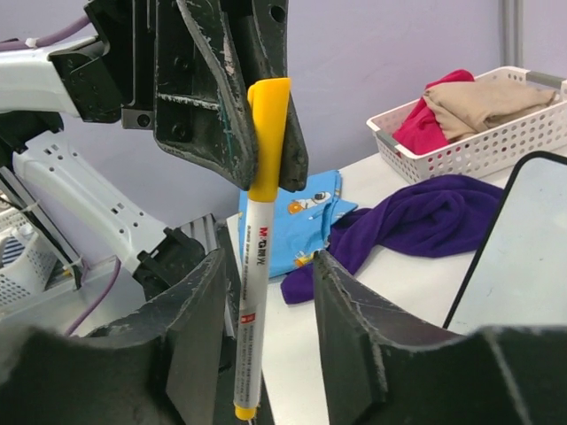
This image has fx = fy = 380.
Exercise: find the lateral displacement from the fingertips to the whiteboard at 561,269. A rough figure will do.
21 cm right, roughly.

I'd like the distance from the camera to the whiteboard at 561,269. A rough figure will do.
The whiteboard at 561,269 sits about 28 cm away.

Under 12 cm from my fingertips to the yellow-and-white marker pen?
yes

